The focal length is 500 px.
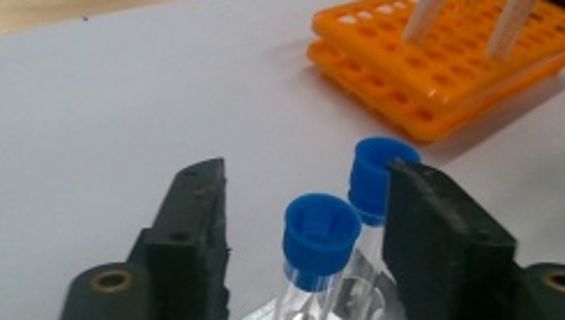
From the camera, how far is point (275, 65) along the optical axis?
0.403 m

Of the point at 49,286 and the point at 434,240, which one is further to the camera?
the point at 49,286

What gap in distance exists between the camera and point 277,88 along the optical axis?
0.377 meters

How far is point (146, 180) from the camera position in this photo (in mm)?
279

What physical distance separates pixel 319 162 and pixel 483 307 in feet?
0.807

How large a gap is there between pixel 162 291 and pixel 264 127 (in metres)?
0.266

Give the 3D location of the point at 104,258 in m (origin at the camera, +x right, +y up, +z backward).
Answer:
(-0.085, -0.048, -0.233)

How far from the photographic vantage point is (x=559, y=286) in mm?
68

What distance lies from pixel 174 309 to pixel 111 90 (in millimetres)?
286

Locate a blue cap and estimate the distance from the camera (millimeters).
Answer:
(319, 233), 103 millimeters

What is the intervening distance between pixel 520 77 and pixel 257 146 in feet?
0.695

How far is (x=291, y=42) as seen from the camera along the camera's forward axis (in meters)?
0.436

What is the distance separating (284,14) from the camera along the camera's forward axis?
0.475m

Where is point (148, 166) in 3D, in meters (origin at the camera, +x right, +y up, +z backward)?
(-0.078, -0.004, -0.288)

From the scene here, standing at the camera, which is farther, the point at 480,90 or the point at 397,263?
the point at 480,90

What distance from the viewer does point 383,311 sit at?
15.4 centimetres

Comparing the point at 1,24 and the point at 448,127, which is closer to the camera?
the point at 448,127

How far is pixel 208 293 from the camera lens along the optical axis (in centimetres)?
7.8
